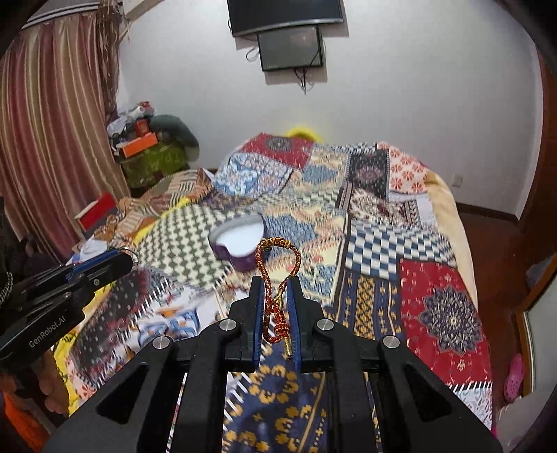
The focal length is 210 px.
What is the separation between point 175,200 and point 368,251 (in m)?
0.99

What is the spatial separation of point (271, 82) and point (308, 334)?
1.56m

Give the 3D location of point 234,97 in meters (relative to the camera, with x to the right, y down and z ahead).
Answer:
(-0.277, -0.987, 1.368)

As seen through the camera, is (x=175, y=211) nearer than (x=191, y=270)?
No

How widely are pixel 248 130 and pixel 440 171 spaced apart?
58.97 inches

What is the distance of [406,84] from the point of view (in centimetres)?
92.9

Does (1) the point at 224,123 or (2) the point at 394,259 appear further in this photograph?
(1) the point at 224,123

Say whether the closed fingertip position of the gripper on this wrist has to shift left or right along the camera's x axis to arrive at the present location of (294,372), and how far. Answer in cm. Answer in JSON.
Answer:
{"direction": "right", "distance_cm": 2.0}

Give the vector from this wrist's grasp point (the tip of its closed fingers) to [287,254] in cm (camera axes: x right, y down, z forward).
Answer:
(2.2, -0.1, 18.1)

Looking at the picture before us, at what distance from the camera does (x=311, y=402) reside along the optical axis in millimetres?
131

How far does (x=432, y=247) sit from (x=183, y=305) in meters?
0.41

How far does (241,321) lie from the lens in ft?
0.27

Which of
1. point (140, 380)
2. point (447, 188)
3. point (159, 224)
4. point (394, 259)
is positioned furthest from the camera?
point (447, 188)

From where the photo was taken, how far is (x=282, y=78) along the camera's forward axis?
1190mm

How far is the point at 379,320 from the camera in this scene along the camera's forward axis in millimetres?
222

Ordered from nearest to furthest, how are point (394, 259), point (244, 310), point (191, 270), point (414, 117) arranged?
point (244, 310), point (394, 259), point (191, 270), point (414, 117)

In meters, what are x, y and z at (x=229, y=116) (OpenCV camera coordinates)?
(-0.325, -0.880, 1.478)

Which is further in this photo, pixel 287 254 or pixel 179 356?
pixel 287 254

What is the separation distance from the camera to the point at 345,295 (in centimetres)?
25.1

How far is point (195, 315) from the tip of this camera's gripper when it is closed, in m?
0.15

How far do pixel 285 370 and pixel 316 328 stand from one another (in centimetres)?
12.7

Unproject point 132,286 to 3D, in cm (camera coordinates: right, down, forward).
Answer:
(-23.7, 9.5, 30.1)

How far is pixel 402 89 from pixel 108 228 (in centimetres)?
185.9

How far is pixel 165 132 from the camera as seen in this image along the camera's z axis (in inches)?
56.89

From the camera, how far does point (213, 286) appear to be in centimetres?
30.9

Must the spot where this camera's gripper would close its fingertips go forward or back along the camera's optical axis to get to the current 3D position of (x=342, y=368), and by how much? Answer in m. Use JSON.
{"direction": "back", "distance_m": 0.074}

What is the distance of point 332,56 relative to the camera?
991mm
